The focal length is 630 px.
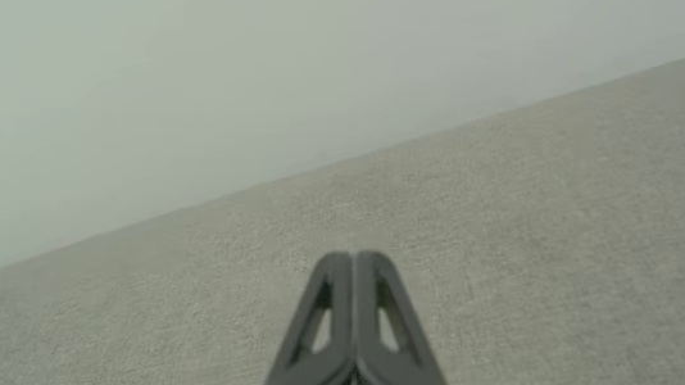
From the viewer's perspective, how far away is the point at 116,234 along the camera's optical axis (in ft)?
1.797

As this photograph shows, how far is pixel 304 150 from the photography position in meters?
0.712

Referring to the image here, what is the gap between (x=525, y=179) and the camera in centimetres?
37.2

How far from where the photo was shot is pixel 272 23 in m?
0.652

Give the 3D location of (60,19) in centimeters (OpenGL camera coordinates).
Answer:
(-29.3, 17.9, -66.3)

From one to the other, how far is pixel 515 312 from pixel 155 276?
250 millimetres

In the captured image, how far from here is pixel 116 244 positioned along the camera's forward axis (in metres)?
0.511

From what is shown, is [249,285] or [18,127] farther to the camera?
[18,127]

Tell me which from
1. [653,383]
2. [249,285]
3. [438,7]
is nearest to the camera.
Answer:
[653,383]

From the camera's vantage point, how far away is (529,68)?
0.658 m

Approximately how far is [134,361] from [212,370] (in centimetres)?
6.0

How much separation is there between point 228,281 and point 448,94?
1.253 ft

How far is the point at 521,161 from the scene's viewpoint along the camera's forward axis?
394 mm

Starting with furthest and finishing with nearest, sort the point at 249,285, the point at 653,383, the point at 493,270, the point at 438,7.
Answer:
the point at 438,7 → the point at 249,285 → the point at 493,270 → the point at 653,383

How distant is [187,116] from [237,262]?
0.344m

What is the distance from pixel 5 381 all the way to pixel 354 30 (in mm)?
451

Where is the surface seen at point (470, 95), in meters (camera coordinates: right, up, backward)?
(0.134, 0.102, -0.674)

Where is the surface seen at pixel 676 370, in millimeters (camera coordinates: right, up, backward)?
(123, -65, -225)

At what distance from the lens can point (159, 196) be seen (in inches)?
29.44

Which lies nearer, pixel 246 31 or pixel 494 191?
pixel 494 191

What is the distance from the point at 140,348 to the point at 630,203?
272 millimetres

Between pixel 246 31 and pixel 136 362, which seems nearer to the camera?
pixel 136 362

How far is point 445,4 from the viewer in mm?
635
